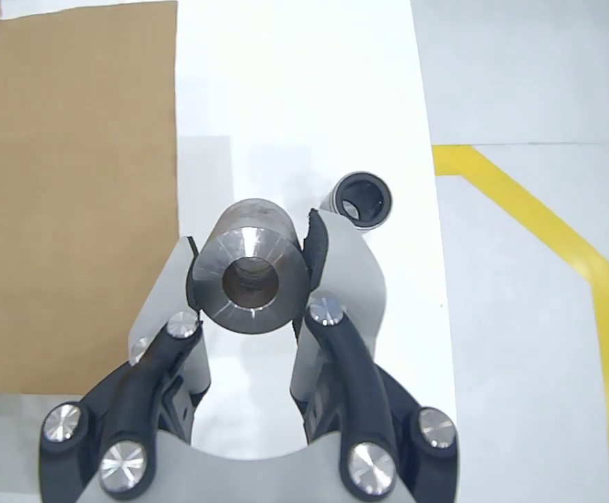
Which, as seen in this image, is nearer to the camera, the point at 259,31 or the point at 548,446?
the point at 259,31

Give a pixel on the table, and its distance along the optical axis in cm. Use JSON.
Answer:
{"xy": [279, 61], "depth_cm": 36.4}

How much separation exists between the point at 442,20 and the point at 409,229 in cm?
112.8

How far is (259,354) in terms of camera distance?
1.077 ft

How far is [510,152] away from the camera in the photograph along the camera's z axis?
1062mm

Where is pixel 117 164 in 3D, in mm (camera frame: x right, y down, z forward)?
(-103, -47, 166)

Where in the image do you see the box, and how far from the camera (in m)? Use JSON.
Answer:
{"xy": [80, 164], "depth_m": 0.165}

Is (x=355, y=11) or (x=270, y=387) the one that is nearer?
(x=270, y=387)

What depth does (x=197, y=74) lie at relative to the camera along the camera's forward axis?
35.2 centimetres

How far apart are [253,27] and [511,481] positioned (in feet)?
3.945

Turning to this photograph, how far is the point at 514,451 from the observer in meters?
0.930

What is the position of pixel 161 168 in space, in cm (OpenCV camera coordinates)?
(-7.7, -4.4, 16.6)

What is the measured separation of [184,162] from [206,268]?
0.280m

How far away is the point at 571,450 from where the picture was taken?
94.5cm

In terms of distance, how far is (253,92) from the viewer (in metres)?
0.357

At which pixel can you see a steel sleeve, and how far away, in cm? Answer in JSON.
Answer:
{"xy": [246, 235], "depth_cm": 10.1}

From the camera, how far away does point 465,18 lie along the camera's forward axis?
3.681 ft

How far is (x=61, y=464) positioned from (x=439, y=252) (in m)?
0.356

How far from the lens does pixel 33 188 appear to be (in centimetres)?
16.3

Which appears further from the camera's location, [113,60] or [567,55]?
[567,55]
